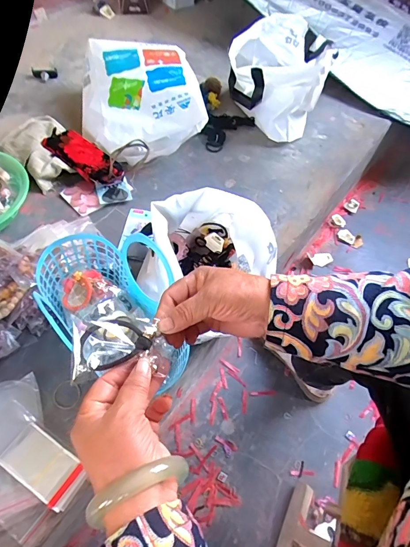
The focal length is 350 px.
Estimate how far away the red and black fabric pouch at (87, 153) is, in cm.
83.9
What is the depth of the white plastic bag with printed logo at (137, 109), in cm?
90.3
